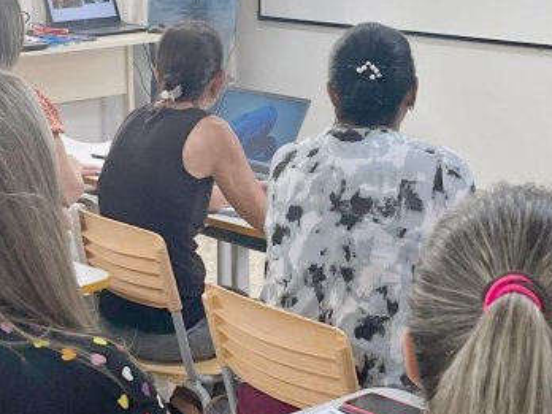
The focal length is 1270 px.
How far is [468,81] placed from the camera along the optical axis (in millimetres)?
5694

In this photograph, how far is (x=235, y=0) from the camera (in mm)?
6005

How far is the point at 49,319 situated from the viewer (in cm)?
148

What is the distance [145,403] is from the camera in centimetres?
142

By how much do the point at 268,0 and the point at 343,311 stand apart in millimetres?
4253

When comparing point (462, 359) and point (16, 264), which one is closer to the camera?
point (462, 359)

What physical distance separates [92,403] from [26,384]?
7 centimetres

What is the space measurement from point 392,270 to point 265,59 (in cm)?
433

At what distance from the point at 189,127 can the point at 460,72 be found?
2.94m

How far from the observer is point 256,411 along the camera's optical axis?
2614 millimetres

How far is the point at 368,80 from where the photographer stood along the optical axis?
97.8 inches

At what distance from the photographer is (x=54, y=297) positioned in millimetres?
1485

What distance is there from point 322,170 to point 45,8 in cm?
385

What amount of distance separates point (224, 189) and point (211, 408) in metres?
0.52

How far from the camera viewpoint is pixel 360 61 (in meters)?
2.51

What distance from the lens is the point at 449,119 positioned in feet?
19.1

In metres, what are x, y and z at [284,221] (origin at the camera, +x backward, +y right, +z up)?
(-2.48, 0.02, -0.03)

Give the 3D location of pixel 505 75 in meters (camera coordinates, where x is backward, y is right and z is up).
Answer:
(-5.55, 1.00, 0.57)

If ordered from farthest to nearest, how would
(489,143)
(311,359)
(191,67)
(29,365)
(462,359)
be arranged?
(489,143) → (191,67) → (311,359) → (29,365) → (462,359)

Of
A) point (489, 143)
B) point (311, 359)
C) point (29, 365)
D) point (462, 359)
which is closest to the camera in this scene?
point (462, 359)

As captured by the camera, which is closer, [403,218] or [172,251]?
[403,218]

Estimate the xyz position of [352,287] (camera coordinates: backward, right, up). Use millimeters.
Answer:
(-2432, 146, -154)

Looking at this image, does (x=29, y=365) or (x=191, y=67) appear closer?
(x=29, y=365)
